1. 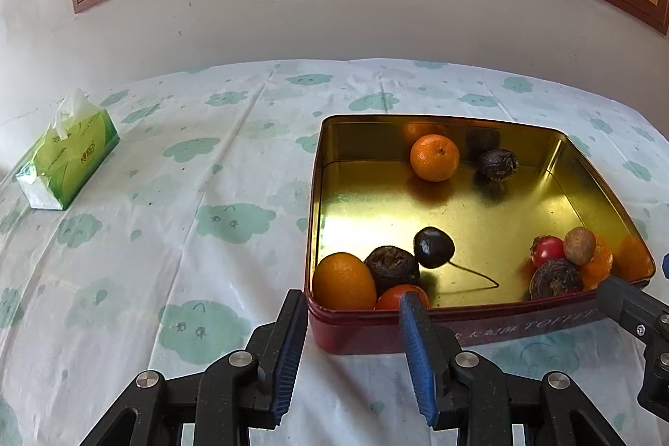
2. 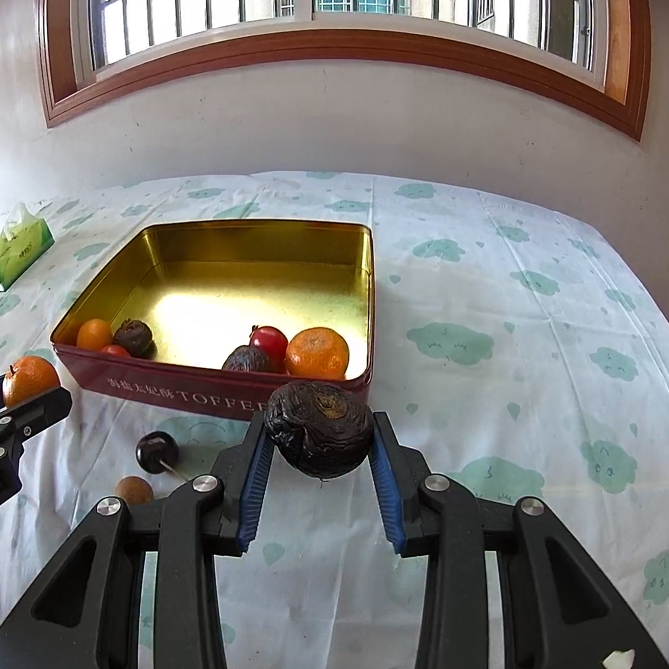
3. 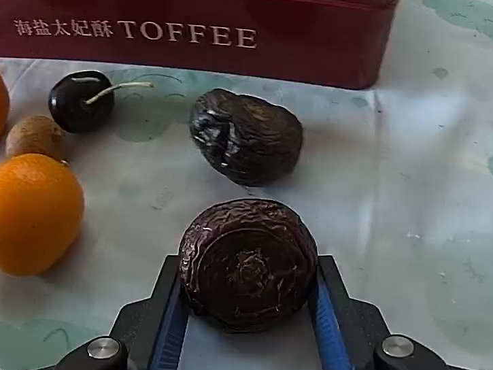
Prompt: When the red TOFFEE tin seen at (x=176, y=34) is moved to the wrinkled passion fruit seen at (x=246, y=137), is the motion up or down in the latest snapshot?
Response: down

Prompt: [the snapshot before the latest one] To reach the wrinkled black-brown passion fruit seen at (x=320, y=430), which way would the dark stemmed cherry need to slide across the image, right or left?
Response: right

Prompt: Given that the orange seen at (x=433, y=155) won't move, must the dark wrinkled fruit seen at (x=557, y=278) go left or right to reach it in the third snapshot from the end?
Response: left

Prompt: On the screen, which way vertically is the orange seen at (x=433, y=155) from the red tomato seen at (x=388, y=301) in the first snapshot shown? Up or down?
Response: up

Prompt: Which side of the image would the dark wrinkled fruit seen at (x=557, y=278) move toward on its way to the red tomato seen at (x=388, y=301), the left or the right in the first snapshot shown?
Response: left

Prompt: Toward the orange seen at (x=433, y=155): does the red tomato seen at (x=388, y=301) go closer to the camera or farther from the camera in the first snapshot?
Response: farther

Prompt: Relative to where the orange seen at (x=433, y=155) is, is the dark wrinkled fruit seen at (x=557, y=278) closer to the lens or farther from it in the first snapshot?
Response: closer

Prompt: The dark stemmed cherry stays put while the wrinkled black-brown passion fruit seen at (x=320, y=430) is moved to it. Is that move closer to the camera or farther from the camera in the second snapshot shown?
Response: farther

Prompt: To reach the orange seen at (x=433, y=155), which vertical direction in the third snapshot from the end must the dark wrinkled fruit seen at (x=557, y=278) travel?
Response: up

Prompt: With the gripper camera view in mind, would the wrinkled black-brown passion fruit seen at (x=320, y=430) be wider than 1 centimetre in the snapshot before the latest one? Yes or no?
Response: yes

